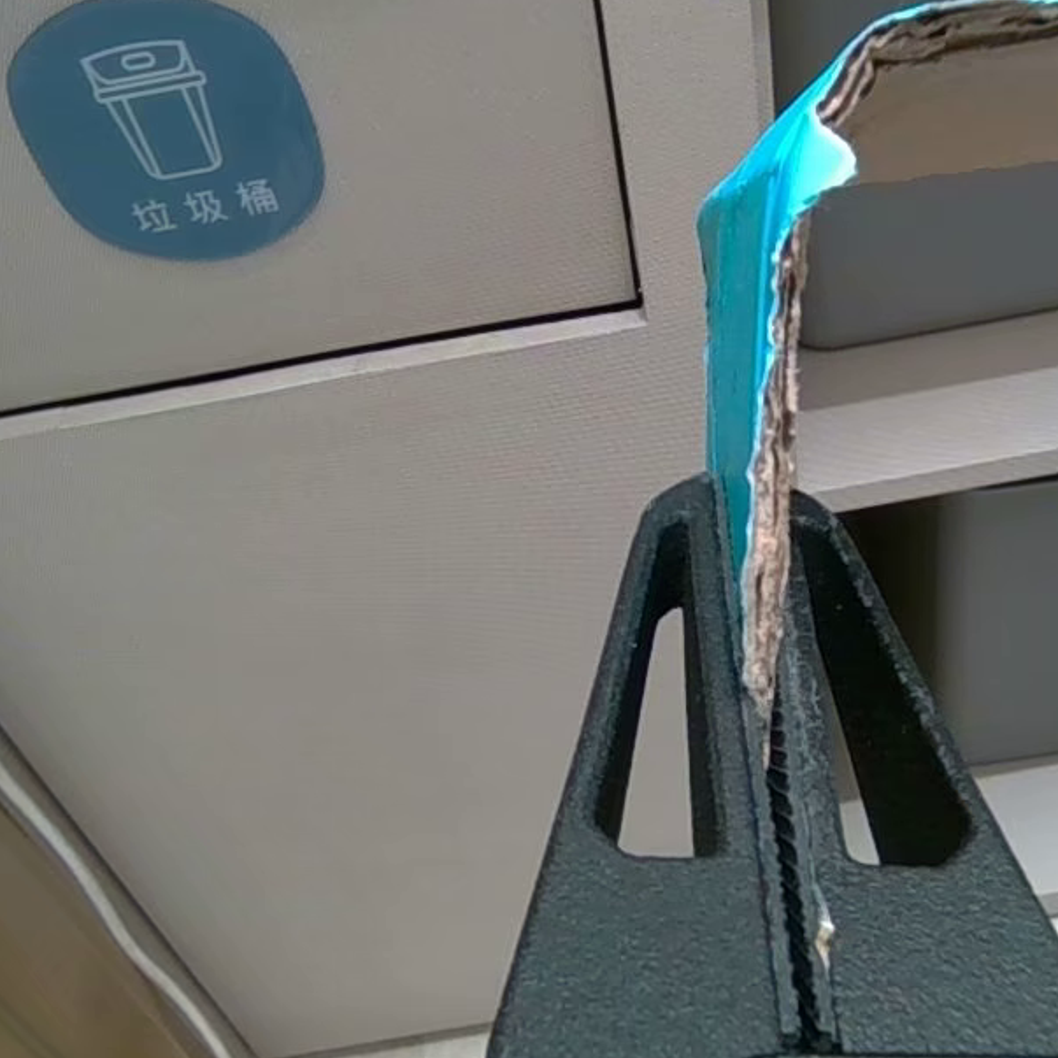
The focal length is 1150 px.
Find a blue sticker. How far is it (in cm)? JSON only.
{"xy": [164, 118], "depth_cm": 39.1}
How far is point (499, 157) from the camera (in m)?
0.416
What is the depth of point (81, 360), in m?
0.452
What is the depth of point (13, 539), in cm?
48.2
